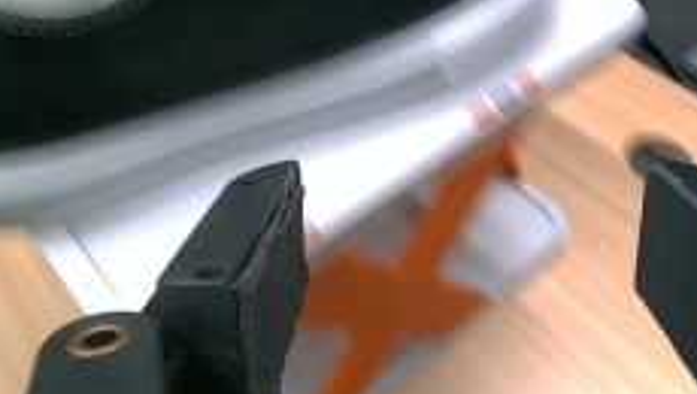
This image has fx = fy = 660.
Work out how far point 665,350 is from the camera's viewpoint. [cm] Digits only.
35.8

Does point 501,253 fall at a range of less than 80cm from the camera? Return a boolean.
true

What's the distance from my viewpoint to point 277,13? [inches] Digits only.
8.2

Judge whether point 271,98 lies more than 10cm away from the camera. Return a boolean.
true

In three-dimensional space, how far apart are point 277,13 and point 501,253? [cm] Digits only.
23.8

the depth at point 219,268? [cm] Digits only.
7.4

